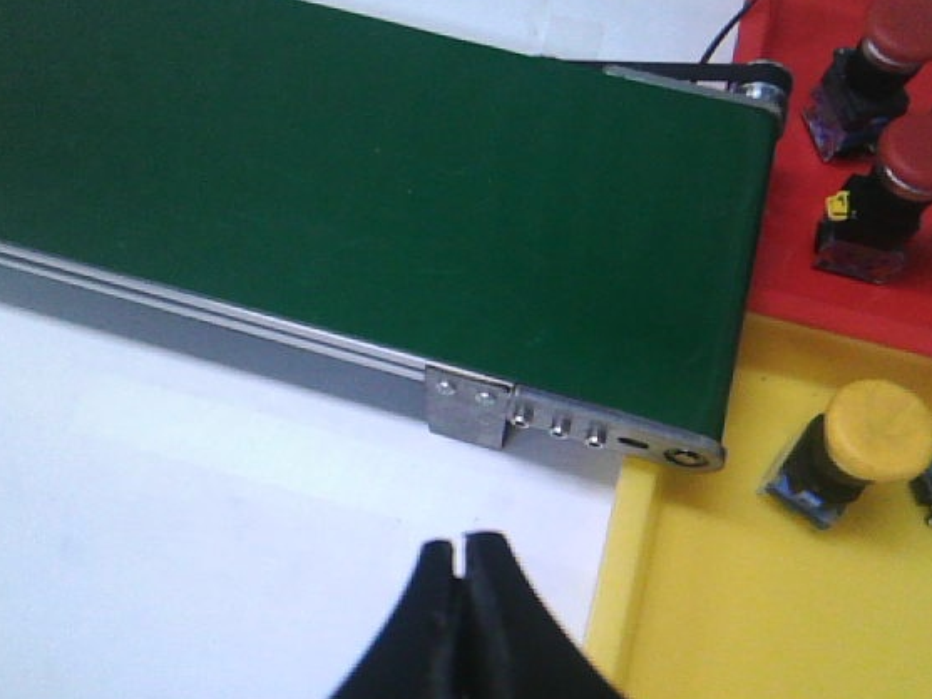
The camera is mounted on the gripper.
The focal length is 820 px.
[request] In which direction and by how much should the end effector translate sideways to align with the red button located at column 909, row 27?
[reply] Right: 19.2 cm.
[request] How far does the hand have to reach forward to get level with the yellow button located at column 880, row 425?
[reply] 16.9 cm.
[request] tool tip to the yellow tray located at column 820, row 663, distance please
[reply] 26.9 cm.
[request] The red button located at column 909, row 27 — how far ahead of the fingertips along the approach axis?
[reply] 29.5 cm.
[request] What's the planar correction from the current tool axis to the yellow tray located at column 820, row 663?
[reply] Right: 14.0 cm, then down: 15.1 cm.
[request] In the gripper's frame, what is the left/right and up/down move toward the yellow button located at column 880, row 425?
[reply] Right: 14.4 cm, then down: 4.7 cm.
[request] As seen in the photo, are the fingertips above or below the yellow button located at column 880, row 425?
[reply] Below.
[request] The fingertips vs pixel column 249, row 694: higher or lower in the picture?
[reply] Higher.
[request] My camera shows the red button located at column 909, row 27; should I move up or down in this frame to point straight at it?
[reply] Up.
